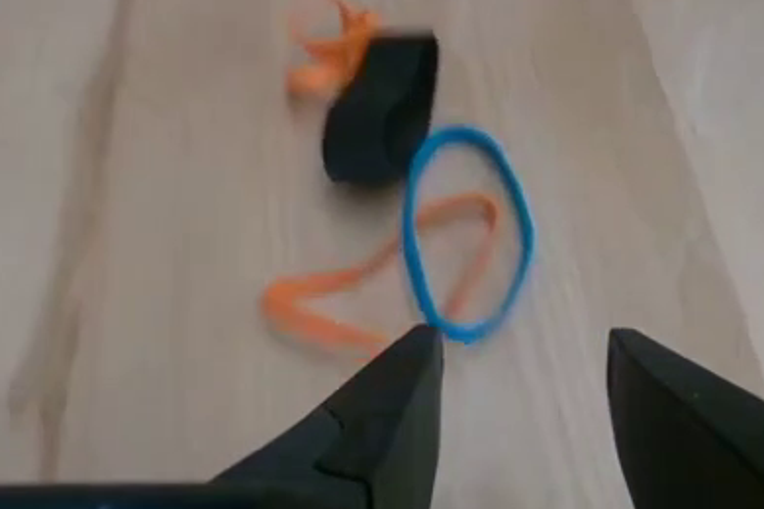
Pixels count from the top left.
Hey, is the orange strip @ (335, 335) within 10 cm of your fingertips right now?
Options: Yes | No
Yes
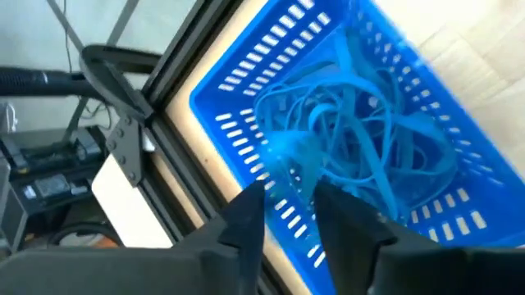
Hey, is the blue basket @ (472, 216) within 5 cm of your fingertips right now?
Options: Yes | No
No
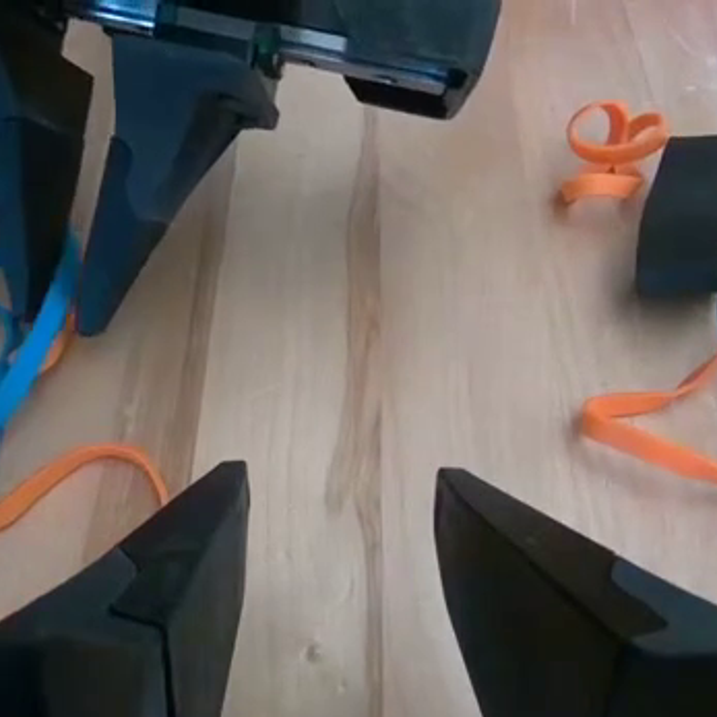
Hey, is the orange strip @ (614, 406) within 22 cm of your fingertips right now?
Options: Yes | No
Yes
